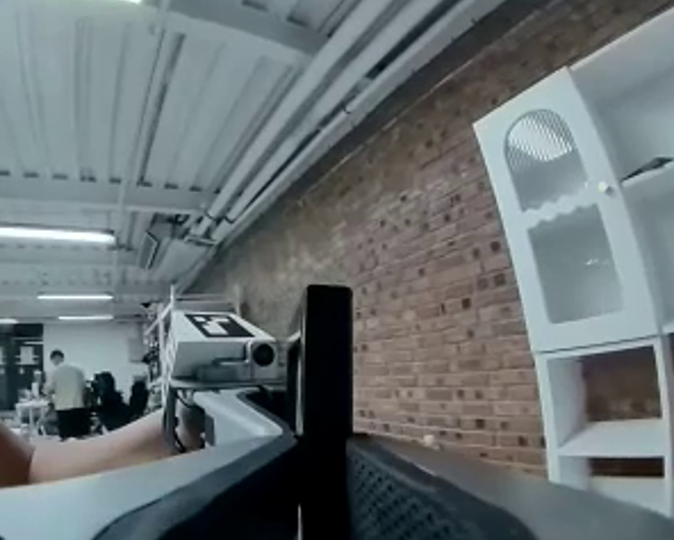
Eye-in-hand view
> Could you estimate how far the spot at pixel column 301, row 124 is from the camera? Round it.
Approx. 1.9 metres.
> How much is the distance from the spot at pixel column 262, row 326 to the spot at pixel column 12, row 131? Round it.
Approx. 2.5 metres.
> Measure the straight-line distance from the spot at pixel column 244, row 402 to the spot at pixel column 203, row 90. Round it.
Approx. 2.3 metres.
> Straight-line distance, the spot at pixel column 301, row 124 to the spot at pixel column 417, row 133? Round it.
Approx. 0.7 metres.
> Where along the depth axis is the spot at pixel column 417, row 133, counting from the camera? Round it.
Approx. 1.6 metres.
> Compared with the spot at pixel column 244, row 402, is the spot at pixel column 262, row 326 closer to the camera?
No.
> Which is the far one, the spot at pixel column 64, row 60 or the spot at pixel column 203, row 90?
The spot at pixel column 203, row 90.
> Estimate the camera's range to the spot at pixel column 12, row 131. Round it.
Approx. 1.8 metres.
